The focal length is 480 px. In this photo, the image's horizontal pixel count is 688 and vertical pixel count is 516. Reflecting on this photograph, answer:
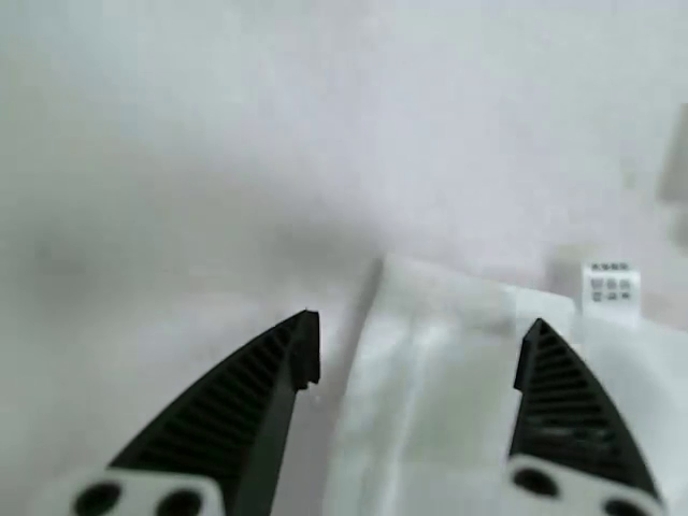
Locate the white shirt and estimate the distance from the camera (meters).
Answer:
(440, 366), 0.144 meters

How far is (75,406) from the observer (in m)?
0.15

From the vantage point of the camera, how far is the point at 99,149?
12.1 cm

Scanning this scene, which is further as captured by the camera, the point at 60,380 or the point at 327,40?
the point at 60,380

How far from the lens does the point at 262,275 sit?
0.442 ft

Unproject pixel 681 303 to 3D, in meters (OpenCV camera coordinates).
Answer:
(0.094, 0.013, 0.136)

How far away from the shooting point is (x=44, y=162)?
122 millimetres

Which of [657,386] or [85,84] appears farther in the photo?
[657,386]

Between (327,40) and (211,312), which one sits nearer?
(327,40)

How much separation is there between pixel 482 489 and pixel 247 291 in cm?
10.2

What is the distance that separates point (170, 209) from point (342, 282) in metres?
0.05

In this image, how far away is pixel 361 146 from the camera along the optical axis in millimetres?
121

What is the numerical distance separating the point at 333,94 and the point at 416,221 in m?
0.04

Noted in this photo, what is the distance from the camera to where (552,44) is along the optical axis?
111 mm

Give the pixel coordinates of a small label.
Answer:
(611, 288)

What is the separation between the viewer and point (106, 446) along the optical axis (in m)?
0.15

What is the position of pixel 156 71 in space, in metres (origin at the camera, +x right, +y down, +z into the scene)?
(-0.044, -0.044, 0.115)

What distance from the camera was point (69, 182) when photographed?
12.4 cm

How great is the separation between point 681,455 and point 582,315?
0.06m
